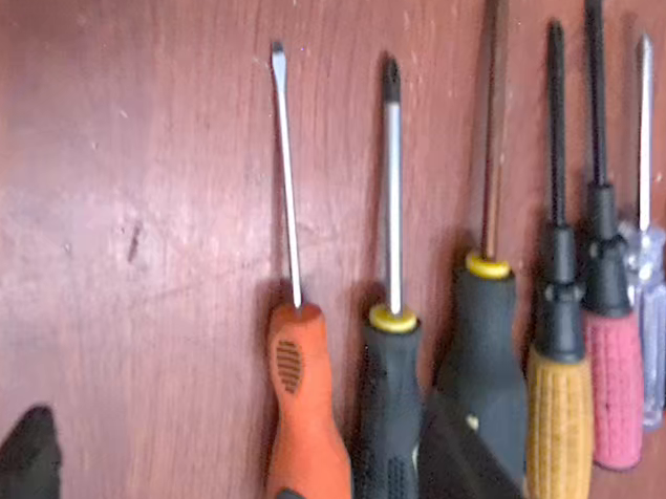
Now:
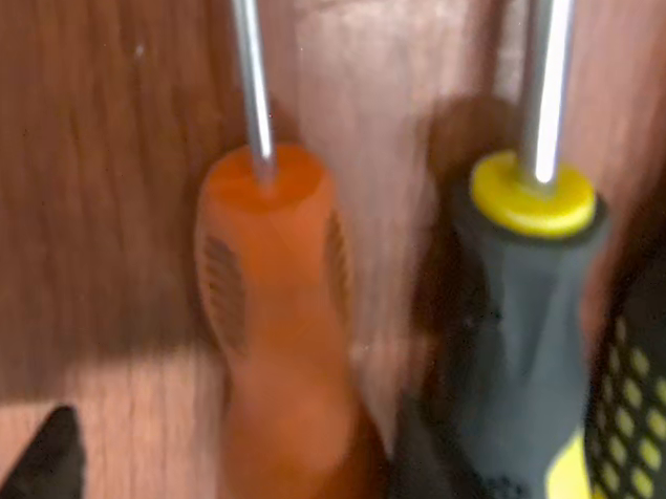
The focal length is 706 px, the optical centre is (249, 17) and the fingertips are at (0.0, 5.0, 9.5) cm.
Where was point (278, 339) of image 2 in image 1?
[314, 384]
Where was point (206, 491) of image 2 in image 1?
out of view
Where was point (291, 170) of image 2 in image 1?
[304, 310]
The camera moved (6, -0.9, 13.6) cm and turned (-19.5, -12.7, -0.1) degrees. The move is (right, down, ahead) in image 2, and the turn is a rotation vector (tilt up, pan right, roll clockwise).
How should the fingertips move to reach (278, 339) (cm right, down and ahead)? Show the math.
Same point in image 1: (314, 384)
Lens distortion: small, but non-square pixels can throw off triangulation
Estimated depth: about 8.2 cm
Right of the camera: about 0.3 cm
Down from the camera: about 3.5 cm
From the fingertips = (right, down, depth) - fingertips = (0.3, 3.5, 8.2) - (0.0, 5.0, 9.5) = (0.3, -1.5, -1.3) cm
Between the fingers? no
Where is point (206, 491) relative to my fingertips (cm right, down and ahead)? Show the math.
Same point in image 1: out of view, so can't triangulate
Estimated depth: about 11.9 cm
Right of the camera: about -0.7 cm
Down from the camera: about 7.5 cm
From the fingertips = (right, down, depth) - fingertips = (-0.7, 7.5, 11.9) - (0.0, 5.0, 9.5) = (-0.7, 2.5, 2.4) cm
Between the fingers? no
